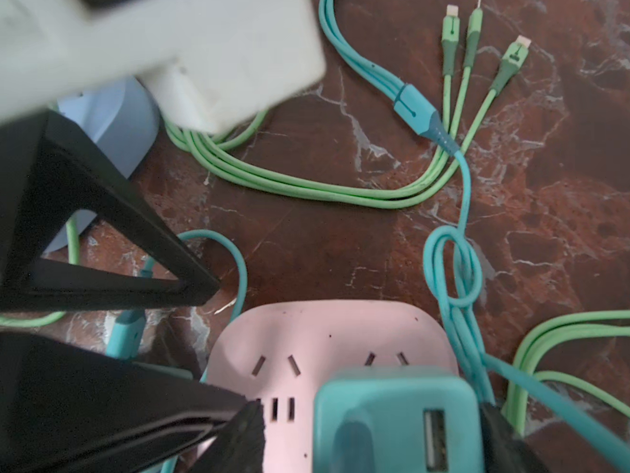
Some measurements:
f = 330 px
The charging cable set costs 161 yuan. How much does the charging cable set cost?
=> The charging cable set costs 161 yuan.
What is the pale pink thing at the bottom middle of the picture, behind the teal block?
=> A pink power strip with outlet slots
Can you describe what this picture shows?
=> A black gripper holds a teal block with a USB port over a pink power strip, with green and teal charging cables spread over a reddish-brown marbled surface.
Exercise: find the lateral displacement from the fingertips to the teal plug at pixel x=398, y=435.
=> right 0.9 centimetres
